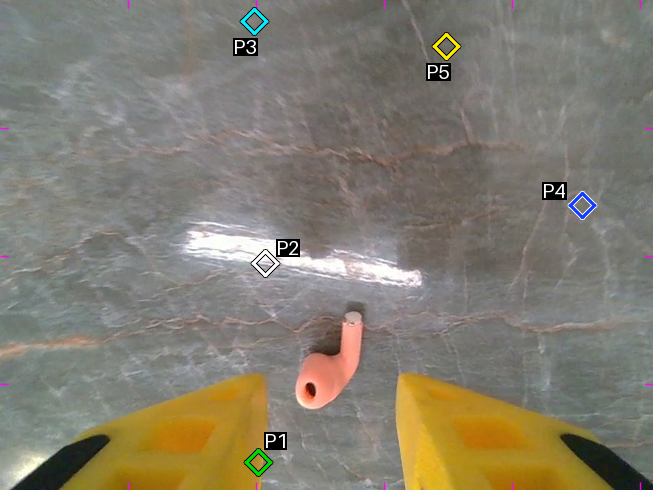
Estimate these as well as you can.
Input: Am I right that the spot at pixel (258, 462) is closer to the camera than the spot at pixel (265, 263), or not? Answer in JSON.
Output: {"value": true}
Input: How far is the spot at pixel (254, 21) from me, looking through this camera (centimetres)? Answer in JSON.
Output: {"value_cm": 8.9}
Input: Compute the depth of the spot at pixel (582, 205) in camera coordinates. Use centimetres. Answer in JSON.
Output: {"value_cm": 9.7}
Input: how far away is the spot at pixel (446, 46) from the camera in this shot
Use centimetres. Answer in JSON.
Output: {"value_cm": 8.6}
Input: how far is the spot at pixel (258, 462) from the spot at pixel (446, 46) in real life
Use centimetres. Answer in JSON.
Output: {"value_cm": 9.8}
